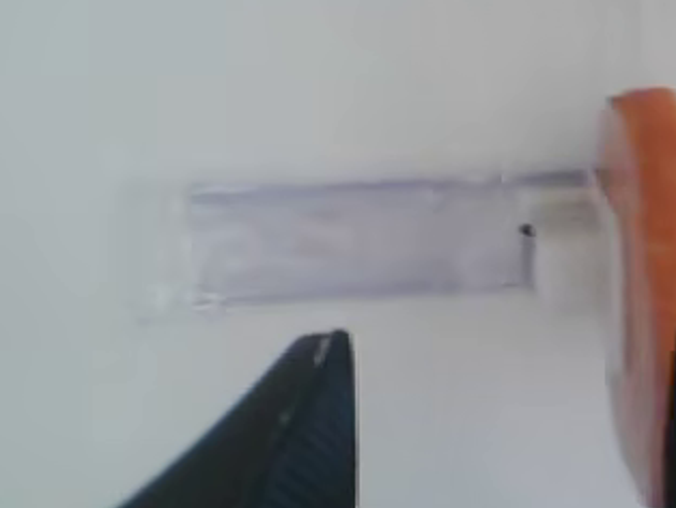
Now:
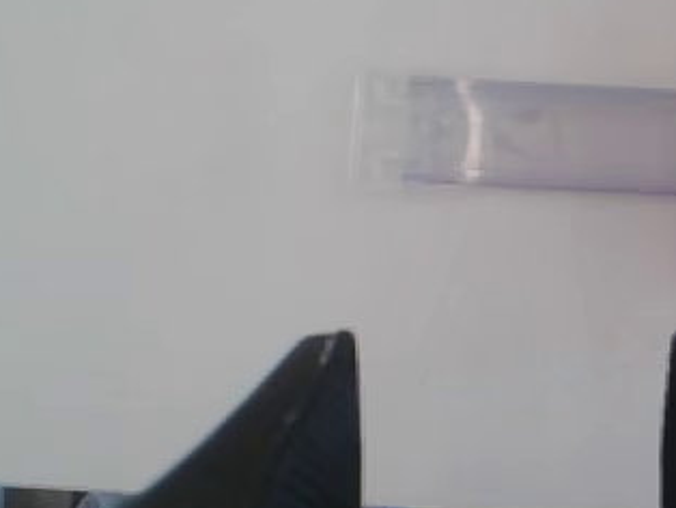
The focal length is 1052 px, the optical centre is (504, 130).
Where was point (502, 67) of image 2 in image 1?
[291, 169]
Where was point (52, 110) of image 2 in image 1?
out of view
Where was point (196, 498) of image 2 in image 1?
on the gripper
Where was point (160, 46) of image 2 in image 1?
out of view
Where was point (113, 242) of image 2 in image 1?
out of view
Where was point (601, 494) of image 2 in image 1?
out of view
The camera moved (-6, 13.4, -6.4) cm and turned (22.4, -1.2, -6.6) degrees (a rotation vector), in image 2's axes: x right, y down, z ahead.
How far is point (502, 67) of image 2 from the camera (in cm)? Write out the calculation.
In image 1: (291, 169)
Lens distortion: small
Without the rotation = (291, 169) rotated by (-22.4, 1.2, 6.6) degrees = (267, 581)
Shift in y = 581 - 67 = 514 px
Pixels from centre = 581 - 130 = 451 px
Depth = (focal length × move down - pixels from centre × move ahead) / shift = (1052 × 13.4 - 451 × (-6.4)) / 514 = (14096.8 - (-2886.4)) / 514 = 16983.2 / 514 = 33.0 cm
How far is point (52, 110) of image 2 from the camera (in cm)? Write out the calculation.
In image 1: out of view, so can't triangulate
Depth by eye ≈ 32.7 cm
